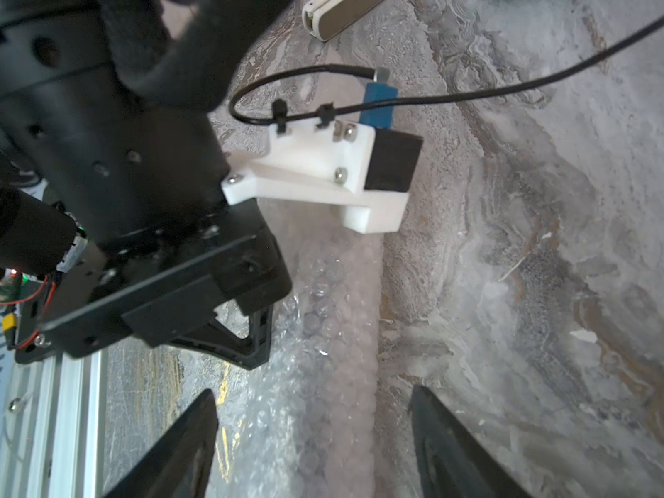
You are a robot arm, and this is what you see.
Which is further into the scene, the spot at (623, 382) or the spot at (299, 133)?
the spot at (623, 382)

How distant is the spot at (633, 355) from the spot at (399, 341)?
around 12.6 cm

What's the camera's distance to the spot at (633, 355)?
around 16.7 cm

What's the range from the camera to the spot at (23, 121)?
around 7.2 cm

Give me the depth of the spot at (399, 341).
around 19.0 cm

What's the depth of the spot at (605, 272) in this frame?
around 18.5 cm

the depth at the spot at (485, 206)?
around 21.5 cm

